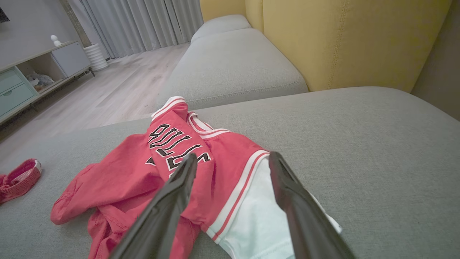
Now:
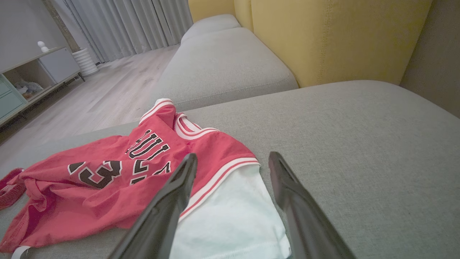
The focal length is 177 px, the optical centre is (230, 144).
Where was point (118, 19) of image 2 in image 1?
[130, 16]
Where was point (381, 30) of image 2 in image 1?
[395, 37]
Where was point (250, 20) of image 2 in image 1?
[261, 22]
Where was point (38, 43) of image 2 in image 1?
[51, 37]
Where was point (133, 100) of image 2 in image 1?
[141, 97]
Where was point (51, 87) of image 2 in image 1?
[62, 80]
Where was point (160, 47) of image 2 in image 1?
[169, 45]
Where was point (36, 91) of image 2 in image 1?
[47, 84]
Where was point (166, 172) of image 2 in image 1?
hidden
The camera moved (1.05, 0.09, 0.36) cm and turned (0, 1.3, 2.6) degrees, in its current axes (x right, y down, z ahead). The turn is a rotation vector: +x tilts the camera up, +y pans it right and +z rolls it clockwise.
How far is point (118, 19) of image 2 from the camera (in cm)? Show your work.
Match in image 1: (130, 16)
Lens distortion: small
With the camera's turn undone = (130, 16) rotated by (0, -1.3, -2.6) degrees = (119, 19)
Shift in x = 119 - 118 = 1 px, too small to triangulate
Depth ~ 298.8 cm
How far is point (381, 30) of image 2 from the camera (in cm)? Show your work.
Match in image 1: (395, 37)
Lens distortion: too large to triangulate
Depth ~ 43.9 cm
